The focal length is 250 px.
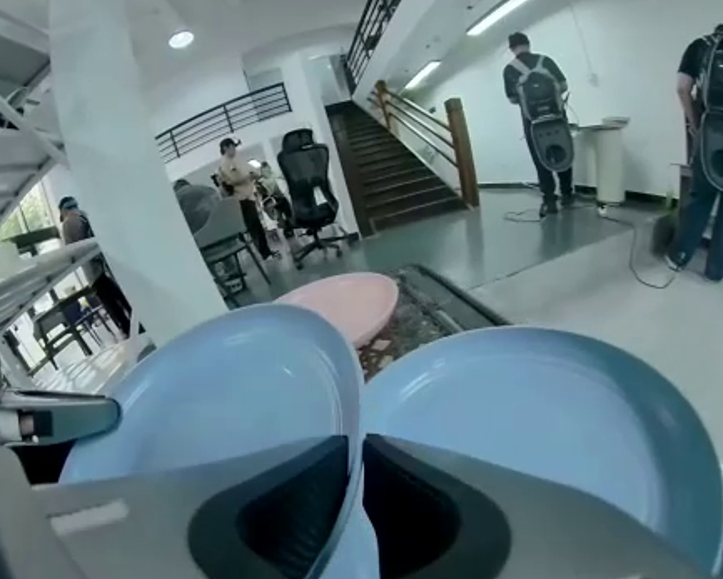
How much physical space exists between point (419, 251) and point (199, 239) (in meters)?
1.562

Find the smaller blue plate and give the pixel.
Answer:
[560,414]

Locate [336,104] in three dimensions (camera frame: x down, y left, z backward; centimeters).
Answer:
(-447.0, 59.9, -536.2)

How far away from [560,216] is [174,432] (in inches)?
98.27

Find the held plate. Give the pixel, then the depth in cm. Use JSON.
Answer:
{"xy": [226, 396], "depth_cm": 15.6}

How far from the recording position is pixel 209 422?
0.146 m

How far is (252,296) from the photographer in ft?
6.615

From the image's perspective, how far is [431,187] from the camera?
3.078 meters

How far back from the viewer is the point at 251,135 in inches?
206.86

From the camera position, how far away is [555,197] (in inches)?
85.91

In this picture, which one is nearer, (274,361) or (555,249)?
(274,361)

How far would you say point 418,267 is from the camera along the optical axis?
0.491 meters

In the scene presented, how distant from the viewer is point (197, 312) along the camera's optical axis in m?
0.790

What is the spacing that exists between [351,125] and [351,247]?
339.0 centimetres

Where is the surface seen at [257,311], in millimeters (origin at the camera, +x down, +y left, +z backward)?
(15, 75, -173)

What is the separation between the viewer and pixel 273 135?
5364mm

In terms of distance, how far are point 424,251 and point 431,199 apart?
1481 mm

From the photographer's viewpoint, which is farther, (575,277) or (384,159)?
(384,159)

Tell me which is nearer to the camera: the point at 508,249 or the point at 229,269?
the point at 508,249
